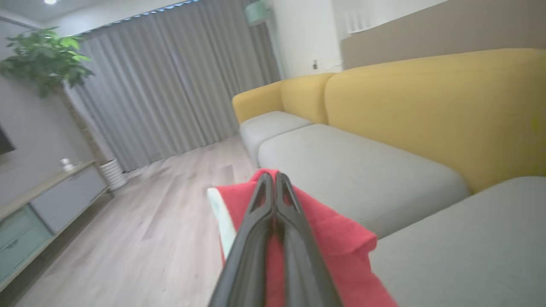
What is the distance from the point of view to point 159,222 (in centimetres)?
163.3

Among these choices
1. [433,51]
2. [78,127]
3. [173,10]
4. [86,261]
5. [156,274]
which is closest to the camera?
[433,51]

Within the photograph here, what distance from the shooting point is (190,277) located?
1049 millimetres

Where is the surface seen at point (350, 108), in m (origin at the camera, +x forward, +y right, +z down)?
(1.285, 0.481, -0.339)

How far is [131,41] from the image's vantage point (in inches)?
113.44

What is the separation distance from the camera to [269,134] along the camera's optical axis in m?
1.694

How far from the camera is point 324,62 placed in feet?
6.525

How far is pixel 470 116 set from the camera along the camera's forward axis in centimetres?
63.4

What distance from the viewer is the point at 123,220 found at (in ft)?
6.061

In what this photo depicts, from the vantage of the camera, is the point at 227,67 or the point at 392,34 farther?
the point at 227,67

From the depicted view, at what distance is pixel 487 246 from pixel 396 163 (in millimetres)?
441

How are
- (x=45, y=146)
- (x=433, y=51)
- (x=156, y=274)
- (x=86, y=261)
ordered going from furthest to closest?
(x=45, y=146)
(x=86, y=261)
(x=156, y=274)
(x=433, y=51)

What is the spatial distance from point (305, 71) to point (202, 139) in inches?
80.41

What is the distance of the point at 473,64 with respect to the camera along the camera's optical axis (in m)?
0.631

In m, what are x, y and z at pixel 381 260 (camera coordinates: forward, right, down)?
(0.448, 0.238, 0.214)

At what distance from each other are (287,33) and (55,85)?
2.803 meters

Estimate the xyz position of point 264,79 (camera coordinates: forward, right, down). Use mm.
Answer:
(3480, -142, -1389)

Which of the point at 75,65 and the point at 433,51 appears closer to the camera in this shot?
the point at 433,51

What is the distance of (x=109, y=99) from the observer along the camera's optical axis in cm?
306.1

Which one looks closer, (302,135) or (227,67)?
(302,135)

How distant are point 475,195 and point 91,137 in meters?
3.528

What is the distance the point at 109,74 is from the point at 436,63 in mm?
3828

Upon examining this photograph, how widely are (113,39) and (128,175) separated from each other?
6.484 ft
